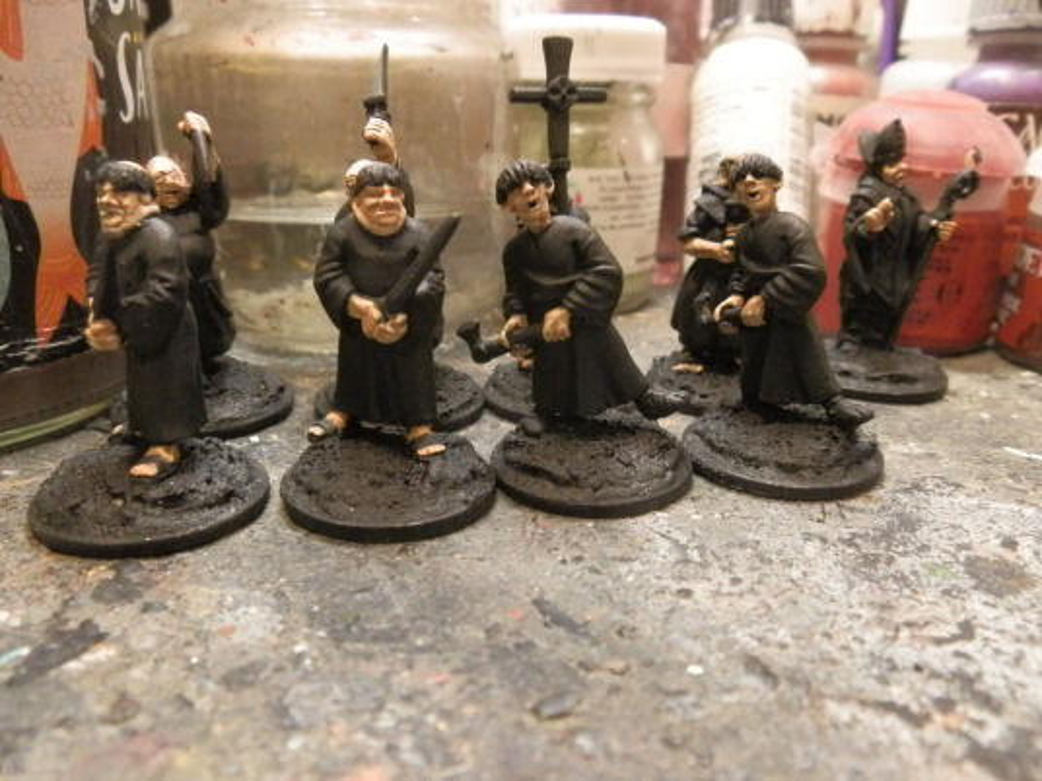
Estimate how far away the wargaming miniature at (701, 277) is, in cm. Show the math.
Edge pixels: (727, 156), (694, 393)
Real span: about 3.7 cm
Span in pixels = sqrt((727 - 694)^2 + (393 - 156)^2) = 239 px
Focal length: about 840 px
Depth = focal length * real span / span in pixels = 840 * 3.7 / 239 = 13.0 cm
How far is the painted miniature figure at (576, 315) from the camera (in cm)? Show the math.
Edge pixels: (500, 173), (676, 501)
Real span: about 4.5 cm
Span in pixels = sqrt((676 - 500)^2 + (501 - 173)^2) = 372 px
Depth = focal length * real span / span in pixels = 840 * 4.5 / 372 = 10.2 cm
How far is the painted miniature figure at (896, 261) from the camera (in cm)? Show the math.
Edge pixels: (900, 119), (856, 398)
Real span: about 4.5 cm
Span in pixels = sqrt((900 - 856)^2 + (398 - 119)^2) = 282 px
Depth = focal length * real span / span in pixels = 840 * 4.5 / 282 = 13.4 cm
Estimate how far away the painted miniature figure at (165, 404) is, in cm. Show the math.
Edge pixels: (138, 163), (57, 553)
Real span: about 4.3 cm
Span in pixels = sqrt((138 - 57)^2 + (553 - 163)^2) = 398 px
Depth = focal length * real span / span in pixels = 840 * 4.3 / 398 = 9.1 cm
